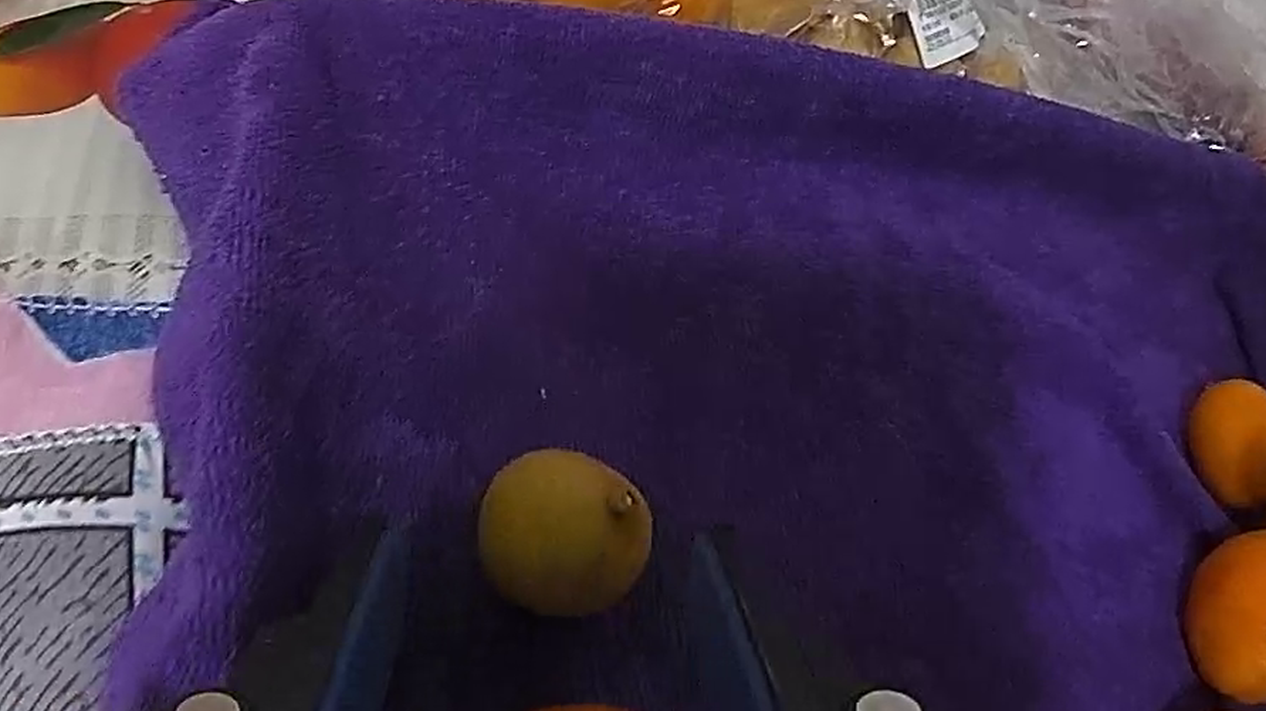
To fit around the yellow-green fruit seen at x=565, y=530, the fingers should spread 1.0 in.
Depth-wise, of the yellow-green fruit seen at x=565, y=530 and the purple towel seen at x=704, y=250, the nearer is the yellow-green fruit.
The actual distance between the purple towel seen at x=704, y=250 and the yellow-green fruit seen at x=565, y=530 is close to 3.3 in.
